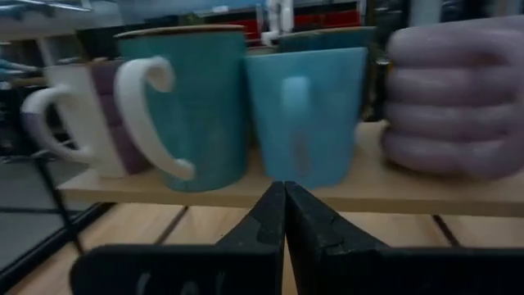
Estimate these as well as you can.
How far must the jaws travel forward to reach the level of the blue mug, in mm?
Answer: Roughly 72 millimeters.
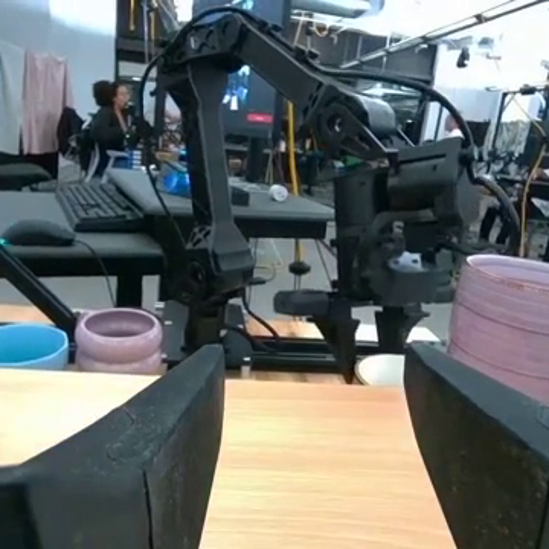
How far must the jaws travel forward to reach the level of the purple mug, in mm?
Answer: Roughly 149 millimeters.
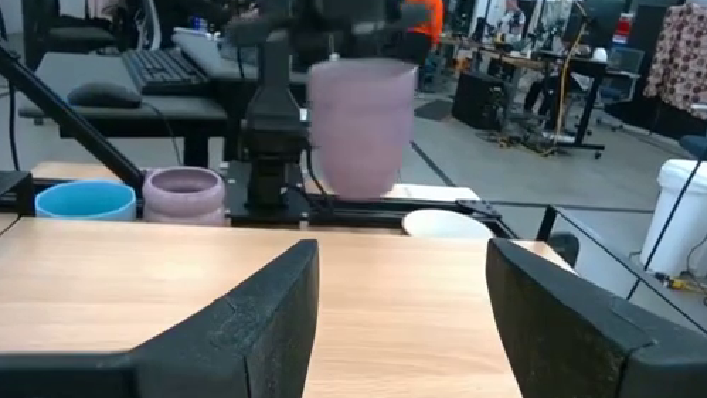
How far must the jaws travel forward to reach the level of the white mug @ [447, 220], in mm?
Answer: Roughly 336 millimeters.
